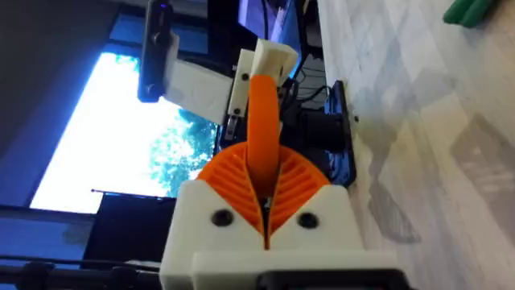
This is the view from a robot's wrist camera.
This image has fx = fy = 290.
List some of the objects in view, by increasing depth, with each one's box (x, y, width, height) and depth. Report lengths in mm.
- computer monitor: [238, 0, 67, 78]; 1060 mm
- window: [31, 53, 185, 160]; 2657 mm

